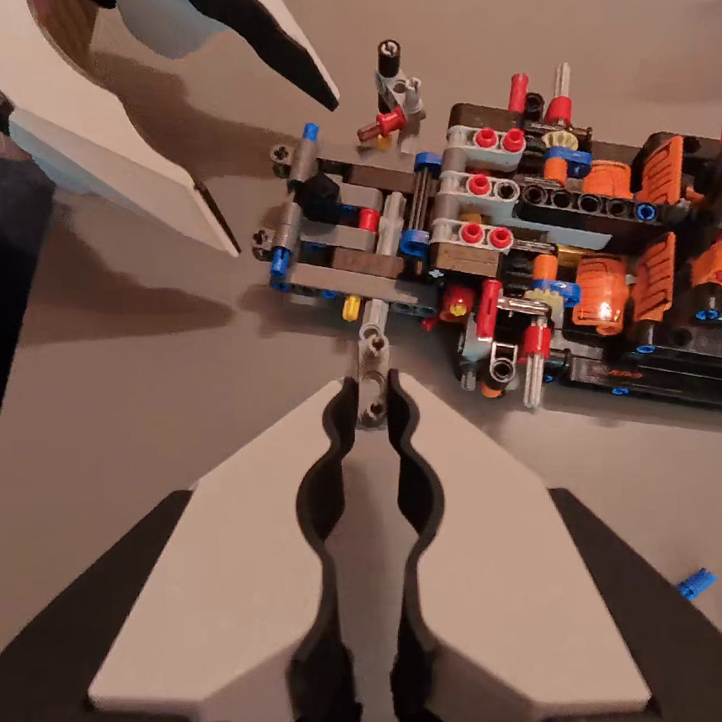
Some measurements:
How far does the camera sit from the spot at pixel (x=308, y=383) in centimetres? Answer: 19.4 cm
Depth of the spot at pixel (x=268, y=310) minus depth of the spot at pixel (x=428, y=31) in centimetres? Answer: -4.4 cm
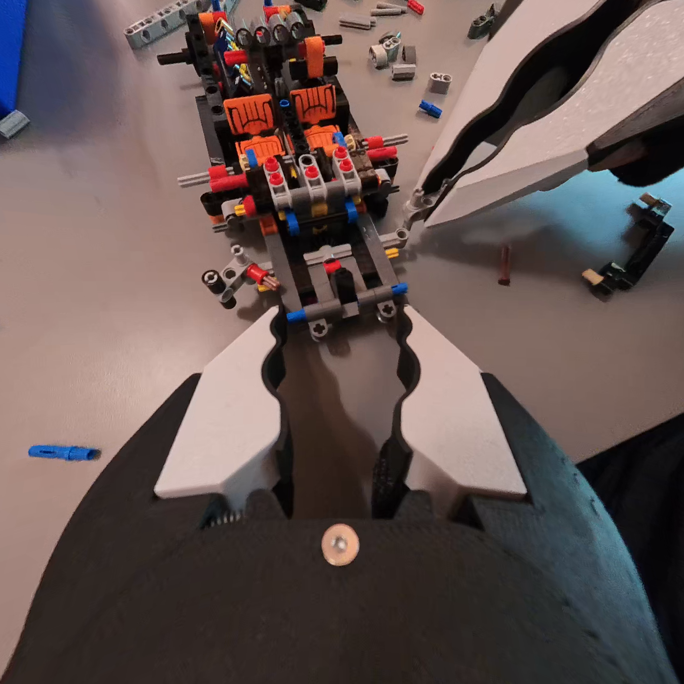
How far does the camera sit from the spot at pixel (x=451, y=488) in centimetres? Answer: 6.2 cm
